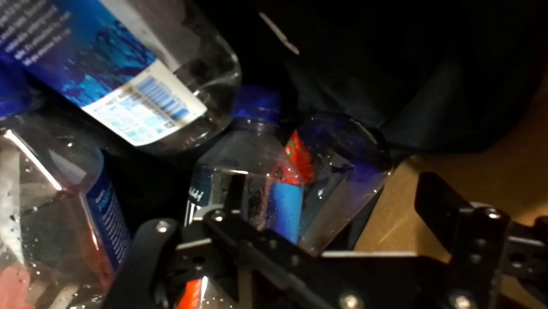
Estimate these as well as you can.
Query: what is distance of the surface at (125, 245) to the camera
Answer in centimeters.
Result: Estimated at 18.4 cm.
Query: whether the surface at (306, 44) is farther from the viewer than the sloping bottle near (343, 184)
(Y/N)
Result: N
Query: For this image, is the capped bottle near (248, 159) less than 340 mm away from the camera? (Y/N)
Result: Y
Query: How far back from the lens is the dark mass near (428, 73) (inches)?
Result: 6.3 in from the camera.
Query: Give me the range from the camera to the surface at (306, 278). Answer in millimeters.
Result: Somewhere near 78 mm.
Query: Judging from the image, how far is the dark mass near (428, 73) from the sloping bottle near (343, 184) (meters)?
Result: Looks like 0.093 m.
